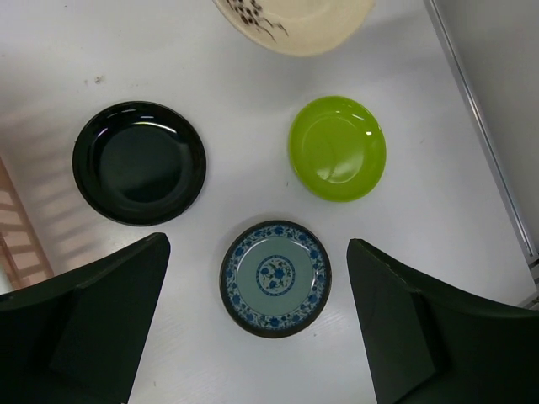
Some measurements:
### If you stood in front of the camera, facing it, which way, left or right, would you turn your head to look straight at the black plate @ (139, 156)?
a. right b. left
a

### Would the centre of the photo get closer to the black plate @ (139, 156) if the black plate @ (139, 156) were nudged slightly rightward?
a. yes b. no
a

